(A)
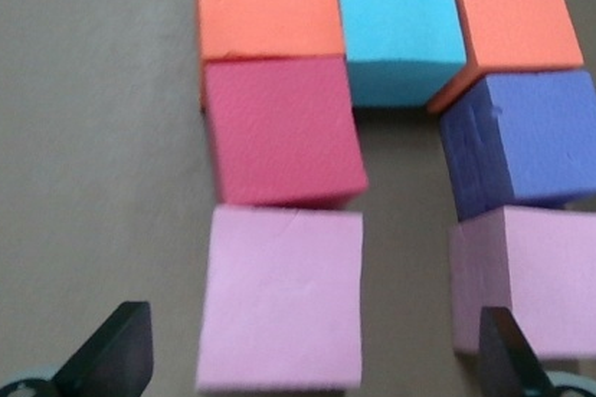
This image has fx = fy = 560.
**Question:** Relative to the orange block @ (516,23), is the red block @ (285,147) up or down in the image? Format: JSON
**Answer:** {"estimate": "down"}

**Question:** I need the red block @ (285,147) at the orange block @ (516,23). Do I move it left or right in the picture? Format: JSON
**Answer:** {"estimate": "right"}

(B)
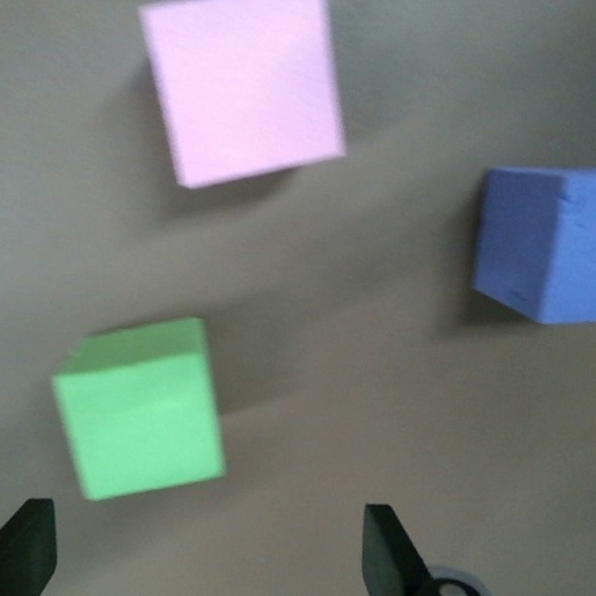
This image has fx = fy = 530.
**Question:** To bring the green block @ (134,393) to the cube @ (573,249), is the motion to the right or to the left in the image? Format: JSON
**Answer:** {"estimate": "right"}

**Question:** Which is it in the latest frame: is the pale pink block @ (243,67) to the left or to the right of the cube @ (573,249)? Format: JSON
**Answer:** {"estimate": "left"}

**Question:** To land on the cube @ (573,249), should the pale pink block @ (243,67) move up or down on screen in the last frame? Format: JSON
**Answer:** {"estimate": "down"}

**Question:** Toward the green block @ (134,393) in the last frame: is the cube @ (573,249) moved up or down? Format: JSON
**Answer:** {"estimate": "down"}

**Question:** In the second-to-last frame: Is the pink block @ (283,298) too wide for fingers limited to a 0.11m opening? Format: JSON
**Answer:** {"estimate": false}

